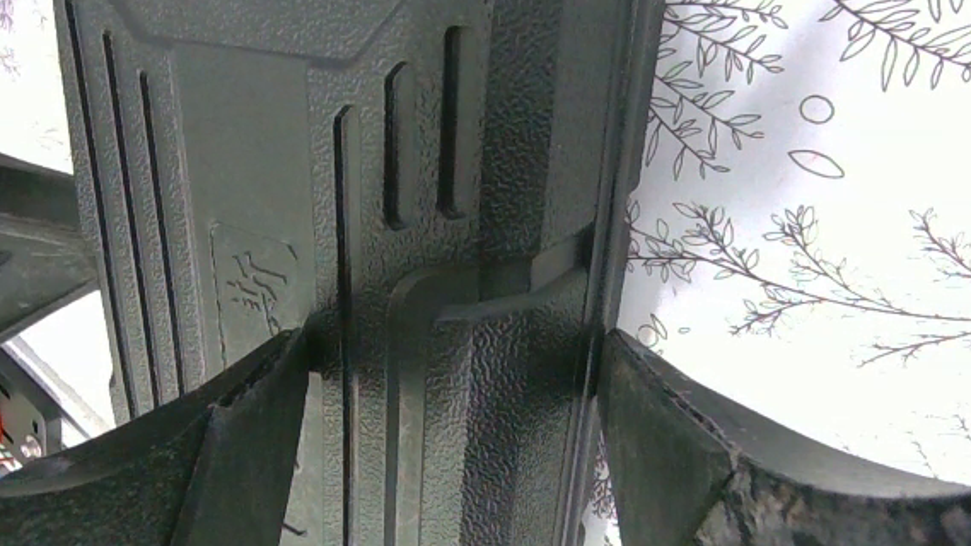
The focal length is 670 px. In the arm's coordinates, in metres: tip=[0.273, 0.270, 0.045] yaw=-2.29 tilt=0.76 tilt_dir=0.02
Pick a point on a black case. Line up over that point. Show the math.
Black case: pixel (357, 65)
Going straight down, the gripper lands at: (453, 343)
Gap right in the picture ≈ -0.005 m
Gap up in the picture ≈ 0.060 m
Picture right, in the arm's axes = (cos(yaw), sin(yaw)) = (cos(-2.29), sin(-2.29)) = (-0.659, -0.752)
Picture up, in the arm's axes = (-sin(yaw), cos(yaw)) = (0.752, -0.659)
Move = gap right × picture right + gap up × picture up = -0.005 × (-0.659, -0.752) + 0.060 × (0.752, -0.659) = (0.048, -0.036) m
New position = tip + move = (0.273, 0.270) + (0.048, -0.036) = (0.321, 0.234) m
Distance to move = √(0.048² + (-0.036)²) = 0.060 m
Lined up already (within 0.02 m)? 0.060 ≥ 0.02, so no
